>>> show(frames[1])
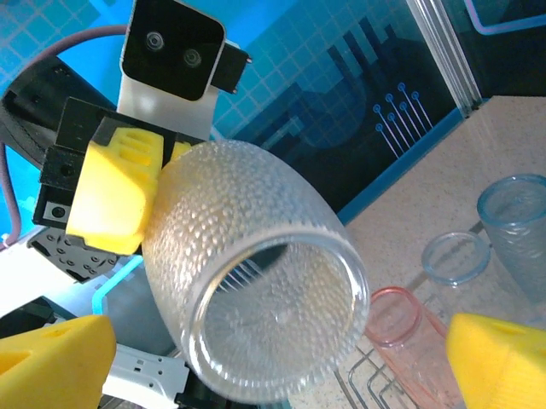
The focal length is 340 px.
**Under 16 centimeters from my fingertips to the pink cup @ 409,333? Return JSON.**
{"estimate": false}

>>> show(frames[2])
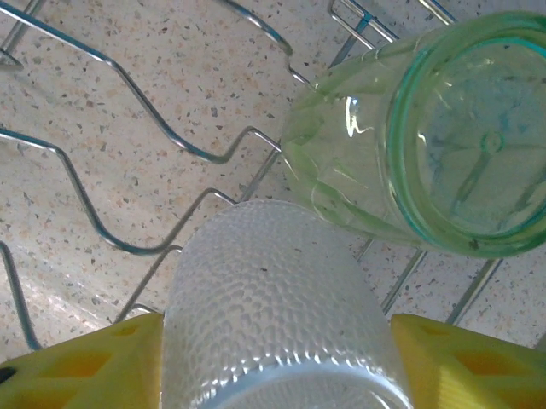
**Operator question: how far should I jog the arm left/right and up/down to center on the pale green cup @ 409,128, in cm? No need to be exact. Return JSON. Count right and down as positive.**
{"right_cm": 3, "down_cm": -6}

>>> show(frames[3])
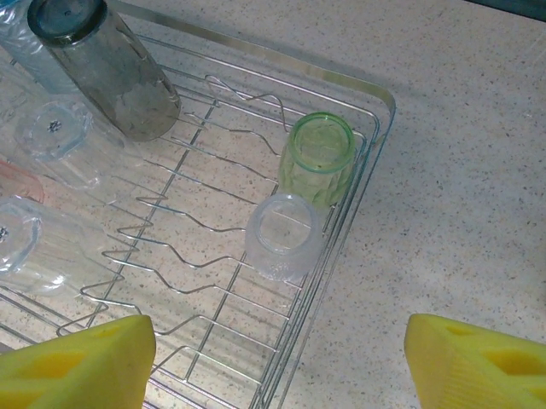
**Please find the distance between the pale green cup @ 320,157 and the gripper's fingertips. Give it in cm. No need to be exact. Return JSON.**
{"estimate_cm": 20}

